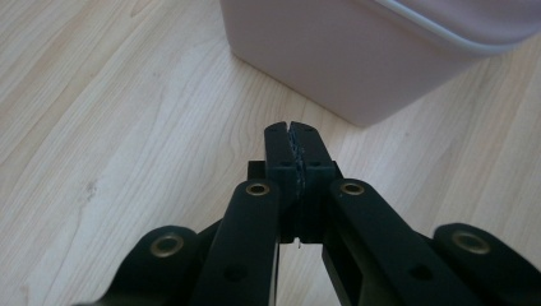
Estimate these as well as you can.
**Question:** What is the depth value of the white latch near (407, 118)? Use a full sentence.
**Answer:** I can't find the white latch in this picture.

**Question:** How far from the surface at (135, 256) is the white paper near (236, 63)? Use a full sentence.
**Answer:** I can't spot any white paper.

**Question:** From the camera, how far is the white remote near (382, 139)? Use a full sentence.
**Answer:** I can't spot any white remote.

